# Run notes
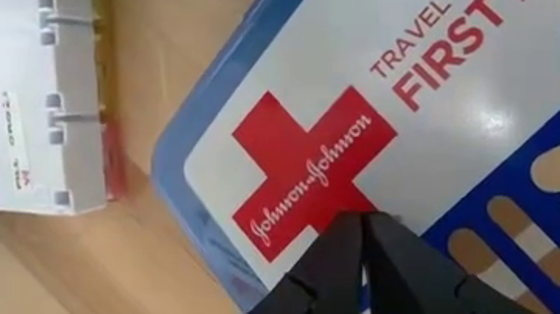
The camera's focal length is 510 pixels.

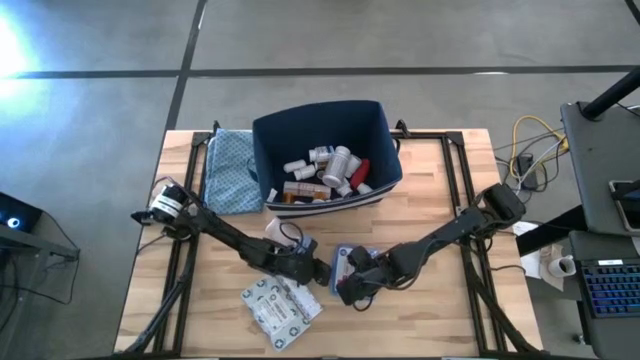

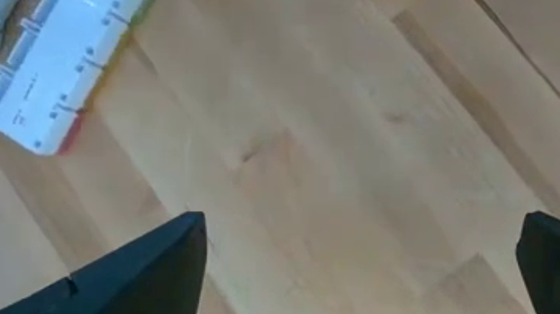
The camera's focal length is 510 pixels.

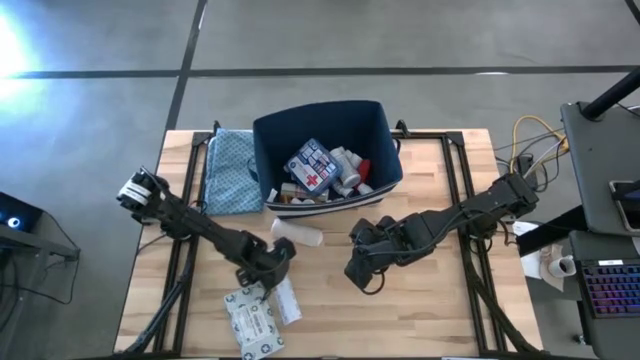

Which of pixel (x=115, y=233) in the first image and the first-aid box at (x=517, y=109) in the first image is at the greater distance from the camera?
pixel (x=115, y=233) in the first image
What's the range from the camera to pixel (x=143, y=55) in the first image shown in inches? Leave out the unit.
7.2
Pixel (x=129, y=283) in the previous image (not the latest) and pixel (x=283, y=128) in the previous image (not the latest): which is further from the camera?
pixel (x=283, y=128) in the previous image (not the latest)
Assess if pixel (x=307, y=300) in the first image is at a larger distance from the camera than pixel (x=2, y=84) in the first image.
no
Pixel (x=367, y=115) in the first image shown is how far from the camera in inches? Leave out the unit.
4.2
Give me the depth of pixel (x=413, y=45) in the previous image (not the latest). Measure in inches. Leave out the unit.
11.4
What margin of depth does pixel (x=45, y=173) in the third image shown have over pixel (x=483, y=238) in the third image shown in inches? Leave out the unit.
2.9
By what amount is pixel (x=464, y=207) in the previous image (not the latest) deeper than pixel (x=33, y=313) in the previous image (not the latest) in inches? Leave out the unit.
8.3
